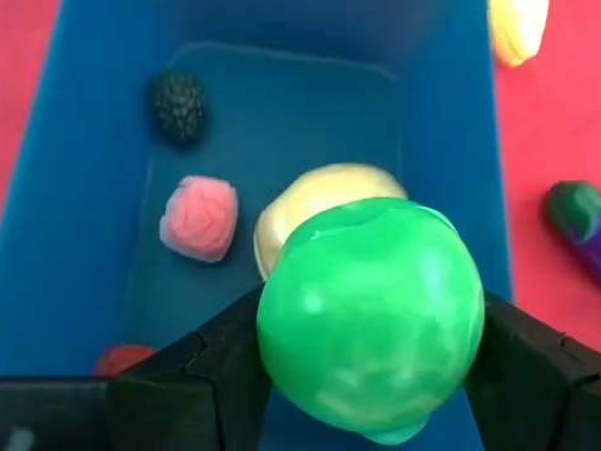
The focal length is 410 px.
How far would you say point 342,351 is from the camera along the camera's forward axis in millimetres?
71

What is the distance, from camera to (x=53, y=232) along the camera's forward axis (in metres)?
0.11

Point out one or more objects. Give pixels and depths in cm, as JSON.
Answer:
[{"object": "round green toy fruit", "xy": [371, 318], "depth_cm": 7.0}]

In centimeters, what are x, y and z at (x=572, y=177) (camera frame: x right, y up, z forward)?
(13.2, 2.3, 18.7)

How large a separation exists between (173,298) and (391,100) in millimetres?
130

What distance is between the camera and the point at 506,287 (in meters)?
0.10

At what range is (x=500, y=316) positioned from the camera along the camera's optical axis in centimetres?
7.8

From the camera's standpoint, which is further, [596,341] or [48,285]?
[596,341]

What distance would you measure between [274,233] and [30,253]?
6.6 centimetres

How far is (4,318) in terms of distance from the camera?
0.09 m

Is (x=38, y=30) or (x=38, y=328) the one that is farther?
(x=38, y=30)

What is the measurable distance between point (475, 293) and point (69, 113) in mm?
114

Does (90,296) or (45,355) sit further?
(90,296)

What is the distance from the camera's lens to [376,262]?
0.07 meters

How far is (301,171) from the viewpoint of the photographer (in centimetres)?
17.3

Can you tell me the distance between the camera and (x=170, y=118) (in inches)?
6.47

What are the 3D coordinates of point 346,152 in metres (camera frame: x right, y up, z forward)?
(0.020, 0.032, 0.179)

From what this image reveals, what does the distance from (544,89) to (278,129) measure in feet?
0.46
